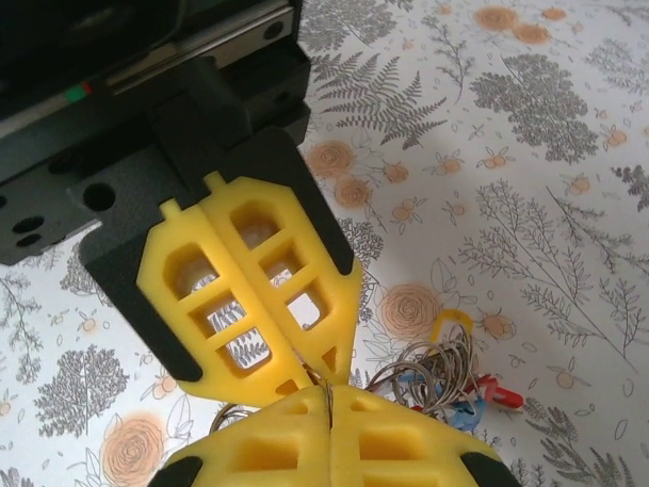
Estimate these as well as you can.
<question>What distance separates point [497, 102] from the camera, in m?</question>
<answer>About 0.361 metres from the camera.</answer>
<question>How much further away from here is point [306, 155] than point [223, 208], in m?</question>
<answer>Roughly 0.265 metres.</answer>
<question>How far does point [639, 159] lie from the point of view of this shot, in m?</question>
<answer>Roughly 0.315 metres from the viewpoint.</answer>
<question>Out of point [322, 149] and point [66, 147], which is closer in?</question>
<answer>Closer: point [66, 147]</answer>
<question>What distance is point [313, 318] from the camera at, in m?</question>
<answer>0.275 metres or so.</answer>
